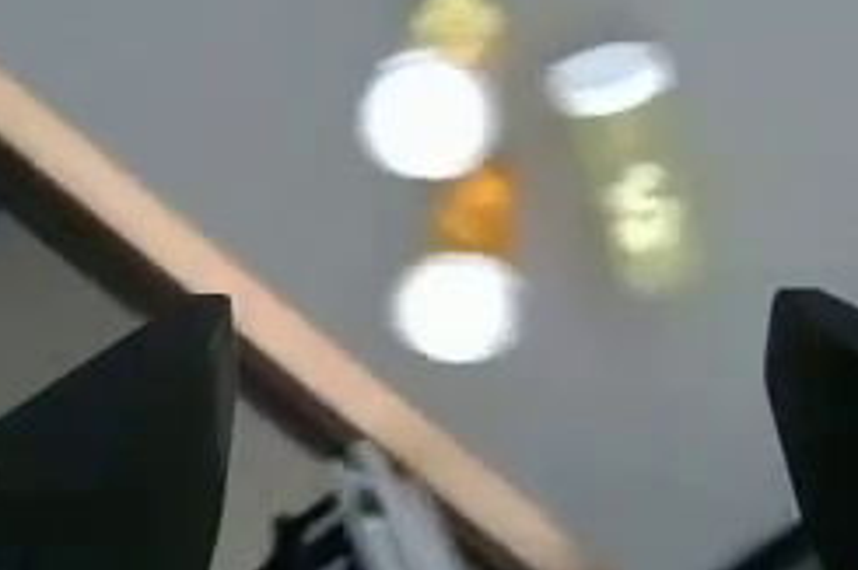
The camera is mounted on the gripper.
<question>What's the actual width across the white cap at (421, 110)?</question>
<answer>The white cap at (421, 110) is approximately 27 mm in width.</answer>
<question>Depth estimate for the white cap at (421, 110), please.</question>
<answer>The z-distance from the camera to the white cap at (421, 110) is 234 mm.</answer>
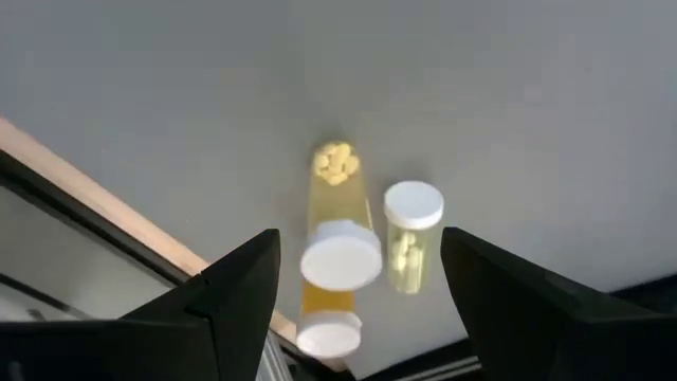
<question>Depth estimate for the white cap at (342, 260), please.</question>
<answer>The z-distance from the camera to the white cap at (342, 260) is 109 mm.</answer>
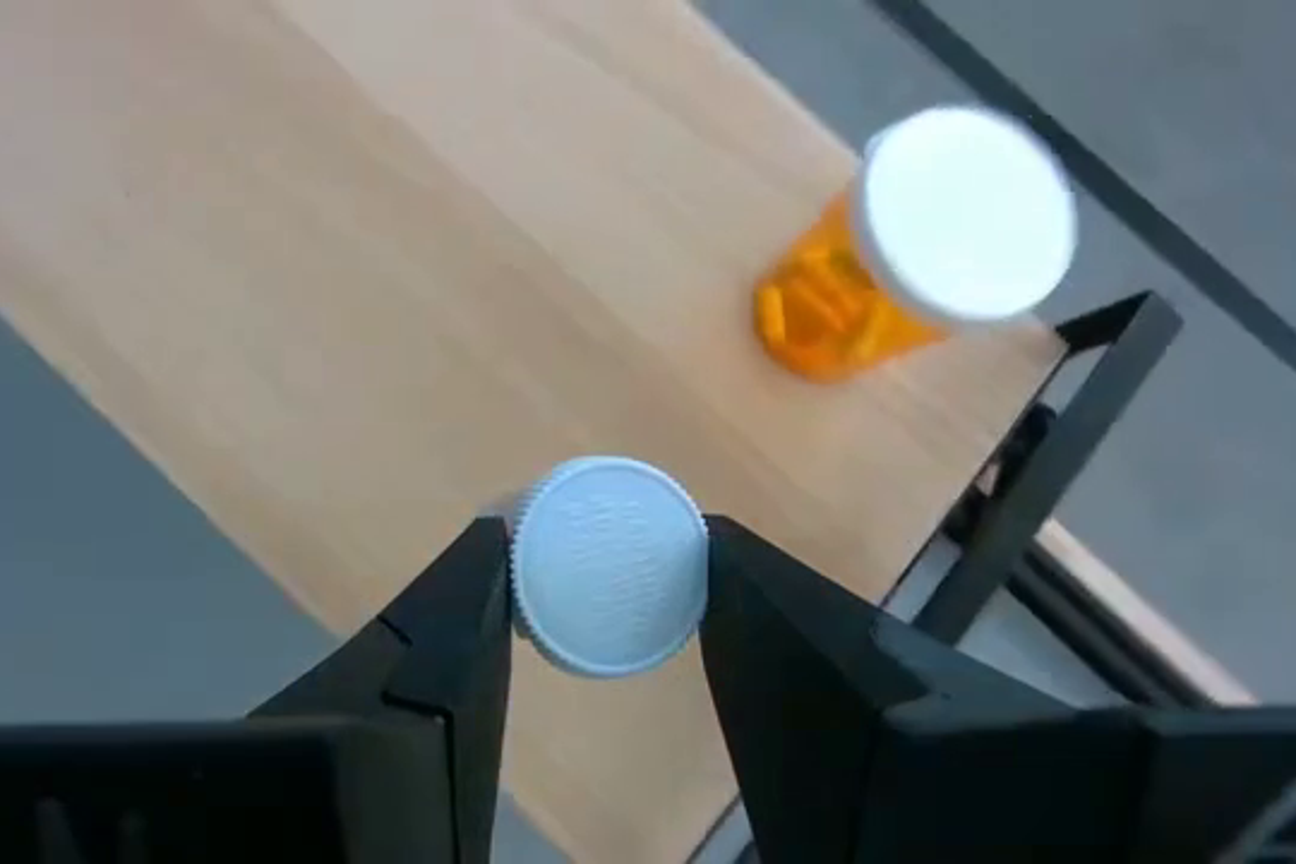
<question>Depth estimate for the big orange bottle at (932, 253), please.</question>
<answer>The z-distance from the camera to the big orange bottle at (932, 253) is 148 mm.</answer>
